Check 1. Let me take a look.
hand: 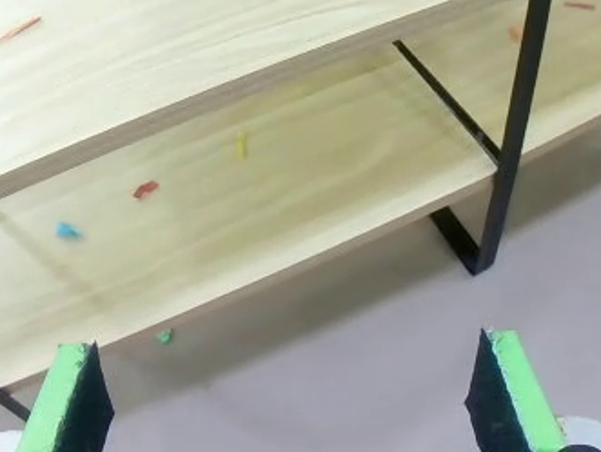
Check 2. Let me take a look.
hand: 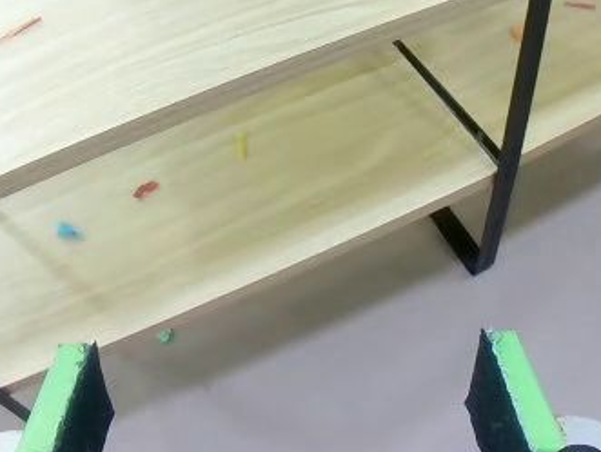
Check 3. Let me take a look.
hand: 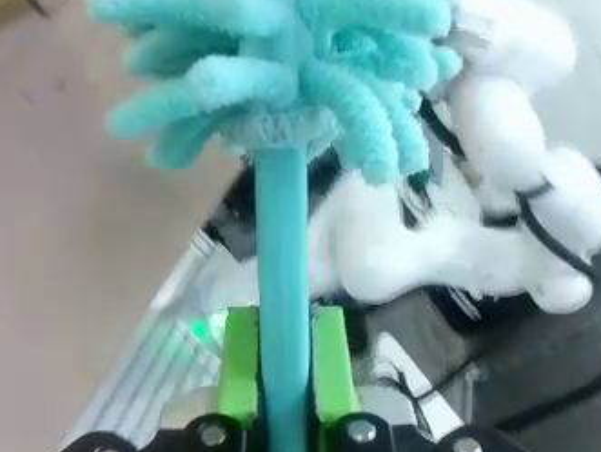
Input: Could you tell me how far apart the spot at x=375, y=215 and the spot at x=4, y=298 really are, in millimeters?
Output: approx. 572mm
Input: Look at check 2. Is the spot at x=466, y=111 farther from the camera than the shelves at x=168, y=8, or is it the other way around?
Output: the spot at x=466, y=111
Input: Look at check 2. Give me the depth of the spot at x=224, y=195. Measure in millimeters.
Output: approx. 488mm
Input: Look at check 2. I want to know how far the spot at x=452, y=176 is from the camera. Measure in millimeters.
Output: approx. 476mm
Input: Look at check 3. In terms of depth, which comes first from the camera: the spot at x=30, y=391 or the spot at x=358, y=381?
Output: the spot at x=30, y=391
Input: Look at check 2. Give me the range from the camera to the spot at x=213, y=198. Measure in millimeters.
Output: approx. 488mm
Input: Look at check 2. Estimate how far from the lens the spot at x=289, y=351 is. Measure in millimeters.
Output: approx. 584mm
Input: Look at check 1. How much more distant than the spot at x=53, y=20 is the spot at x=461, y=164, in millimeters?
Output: approx. 141mm
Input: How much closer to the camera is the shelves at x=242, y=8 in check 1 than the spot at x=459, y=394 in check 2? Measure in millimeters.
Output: 218mm
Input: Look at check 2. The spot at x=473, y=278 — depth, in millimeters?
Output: approx. 605mm
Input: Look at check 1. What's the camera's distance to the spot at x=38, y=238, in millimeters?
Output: approx. 479mm
